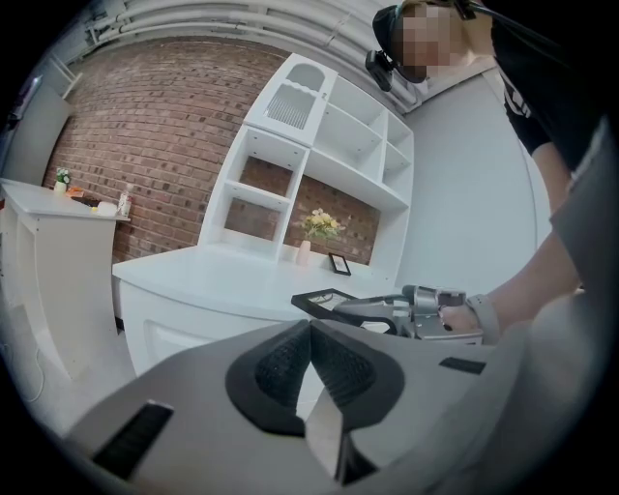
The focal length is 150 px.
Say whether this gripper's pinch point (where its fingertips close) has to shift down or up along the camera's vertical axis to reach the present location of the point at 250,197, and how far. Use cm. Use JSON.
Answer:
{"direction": "up", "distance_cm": 26.8}

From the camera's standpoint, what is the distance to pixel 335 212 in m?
0.954

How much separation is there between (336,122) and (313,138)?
0.309m

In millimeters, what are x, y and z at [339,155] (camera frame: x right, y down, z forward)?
(204, -596, 848)

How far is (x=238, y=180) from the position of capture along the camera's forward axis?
0.654 metres

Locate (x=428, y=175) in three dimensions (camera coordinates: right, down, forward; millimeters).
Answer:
(1019, -604, 956)

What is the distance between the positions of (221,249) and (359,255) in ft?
2.986

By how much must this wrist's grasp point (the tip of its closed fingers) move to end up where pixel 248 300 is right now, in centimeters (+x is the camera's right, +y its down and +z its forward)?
(-9.9, 2.8, 9.3)

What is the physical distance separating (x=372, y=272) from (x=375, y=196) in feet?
1.635

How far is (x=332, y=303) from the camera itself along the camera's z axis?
0.248 metres

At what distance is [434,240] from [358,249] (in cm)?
57.9

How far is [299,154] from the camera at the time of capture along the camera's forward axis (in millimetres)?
573

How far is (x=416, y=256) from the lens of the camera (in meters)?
0.970

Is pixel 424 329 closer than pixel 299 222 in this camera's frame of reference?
Yes

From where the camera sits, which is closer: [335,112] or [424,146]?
[335,112]

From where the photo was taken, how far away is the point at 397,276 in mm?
1076

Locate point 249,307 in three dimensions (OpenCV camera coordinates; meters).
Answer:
(-0.081, 0.084, 0.183)

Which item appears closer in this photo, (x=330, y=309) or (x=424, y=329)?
(x=424, y=329)

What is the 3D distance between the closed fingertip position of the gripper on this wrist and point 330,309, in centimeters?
11.5

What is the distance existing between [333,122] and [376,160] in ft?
1.083

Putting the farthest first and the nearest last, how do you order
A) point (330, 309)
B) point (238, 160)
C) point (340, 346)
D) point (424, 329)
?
point (238, 160)
point (330, 309)
point (424, 329)
point (340, 346)

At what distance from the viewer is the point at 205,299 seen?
16.3cm

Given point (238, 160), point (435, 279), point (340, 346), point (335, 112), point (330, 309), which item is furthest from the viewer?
point (435, 279)

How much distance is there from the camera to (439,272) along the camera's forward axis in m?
0.786

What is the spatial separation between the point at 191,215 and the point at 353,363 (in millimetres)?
916

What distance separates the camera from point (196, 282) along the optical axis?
0.194 meters

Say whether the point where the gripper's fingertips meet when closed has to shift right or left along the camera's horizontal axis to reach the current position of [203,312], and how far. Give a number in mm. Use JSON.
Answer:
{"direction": "left", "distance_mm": 146}
